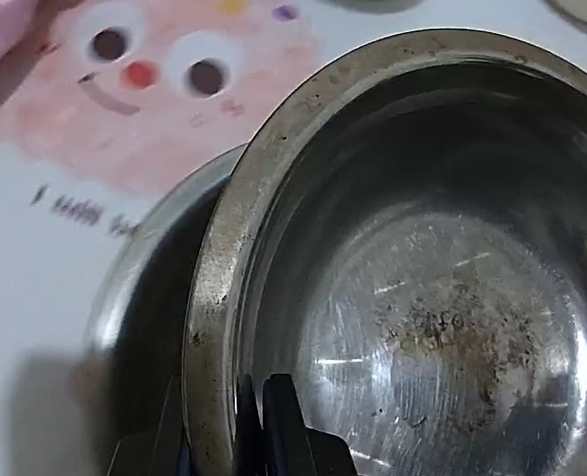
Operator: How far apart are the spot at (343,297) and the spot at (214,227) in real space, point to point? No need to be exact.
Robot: about 65 millimetres
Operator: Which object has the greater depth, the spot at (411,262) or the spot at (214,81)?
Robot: the spot at (214,81)
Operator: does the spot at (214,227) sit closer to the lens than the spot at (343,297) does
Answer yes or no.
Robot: yes
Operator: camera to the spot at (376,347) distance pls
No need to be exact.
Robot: about 157 millimetres
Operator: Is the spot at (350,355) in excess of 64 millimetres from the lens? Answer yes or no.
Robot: yes
